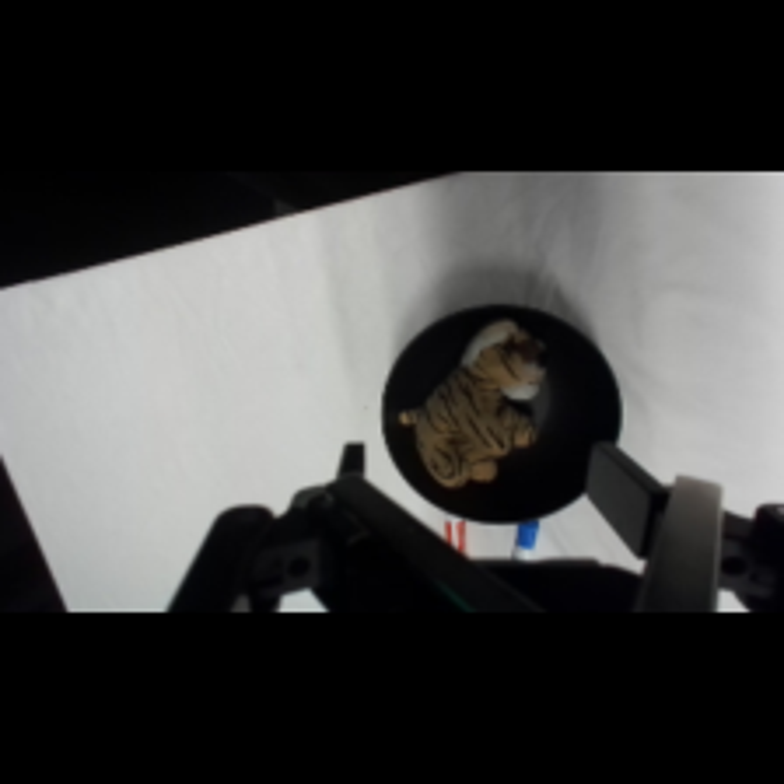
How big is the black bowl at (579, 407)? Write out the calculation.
True span ≈ 17.2 cm
Edge pixels: (386, 416), (621, 416)
Span in pixels = 621 - 386 = 235 px
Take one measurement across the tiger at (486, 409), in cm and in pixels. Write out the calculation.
True span ≈ 7.5 cm
Edge pixels: (453, 378), (524, 445)
Span in pixels = √((524 - 453)² + (445 - 378)²) = 98 px
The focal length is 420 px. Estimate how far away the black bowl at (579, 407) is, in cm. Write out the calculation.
Distance from the camera = focal length × true span / span in pixels = 420 × 17.2 / 235 = 30.7 cm
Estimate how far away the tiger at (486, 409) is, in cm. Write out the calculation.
Distance from the camera = focal length × true span / span in pixels = 420 × 7.5 / 98 = 32.1 cm
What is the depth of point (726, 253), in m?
0.31
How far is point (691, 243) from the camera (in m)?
0.31
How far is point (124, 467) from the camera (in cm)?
46.6
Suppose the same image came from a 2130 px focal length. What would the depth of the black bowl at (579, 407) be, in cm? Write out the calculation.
Distance from the camera = focal length × true span / span in pixels = 2130 × 17.2 / 235 = 155.9 cm
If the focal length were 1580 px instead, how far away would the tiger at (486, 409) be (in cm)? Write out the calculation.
Distance from the camera = focal length × true span / span in pixels = 1580 × 7.5 / 98 = 120.9 cm
